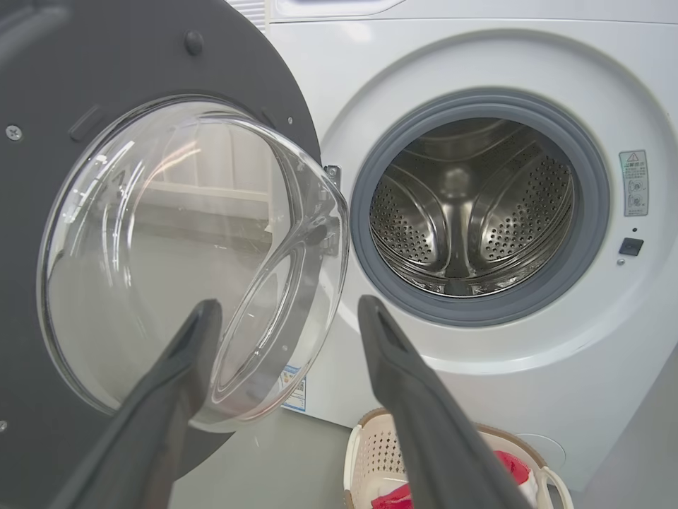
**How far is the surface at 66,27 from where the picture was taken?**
~7 inches

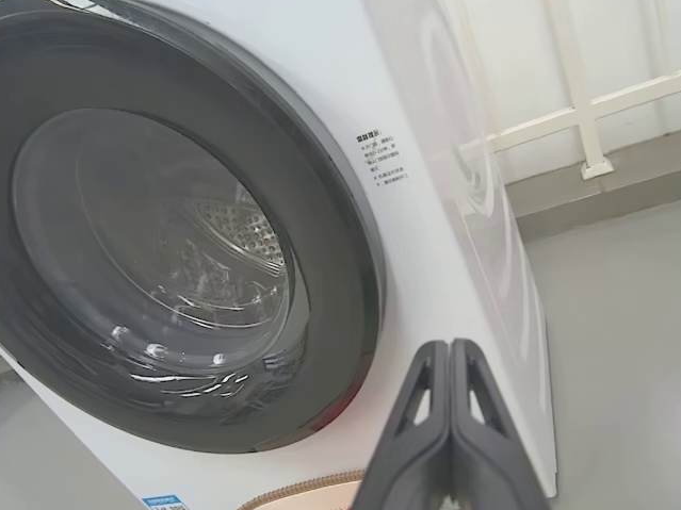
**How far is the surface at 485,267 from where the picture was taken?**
~21 inches

